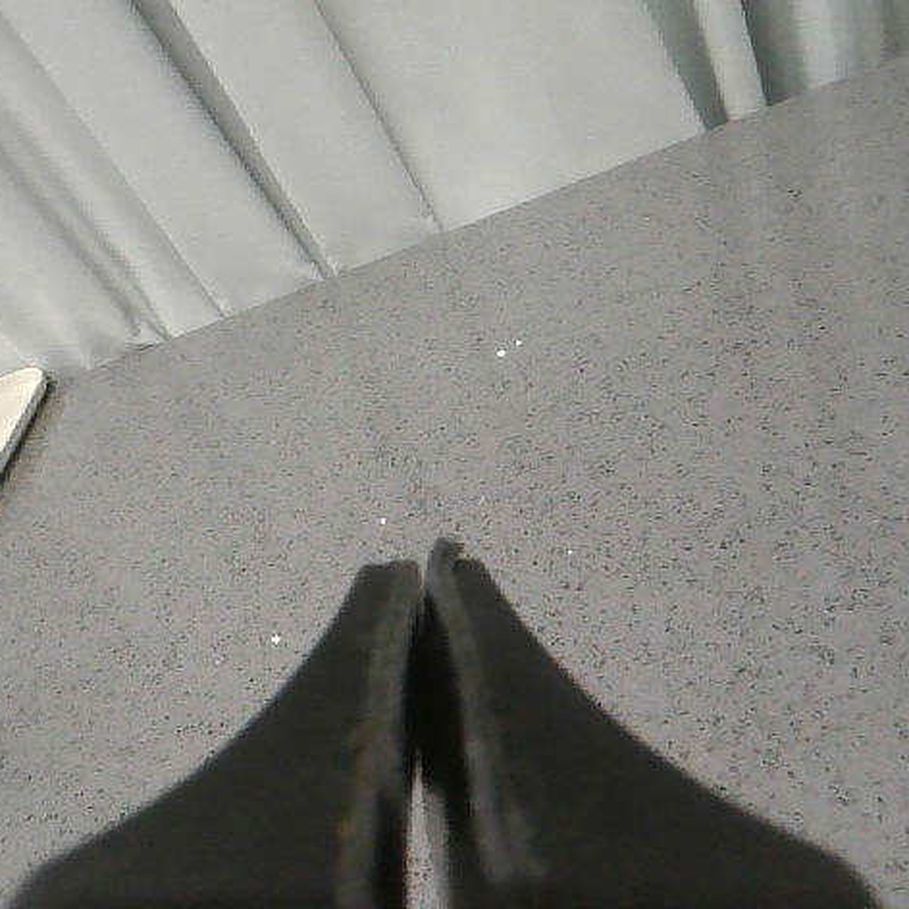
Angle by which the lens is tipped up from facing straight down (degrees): 53°
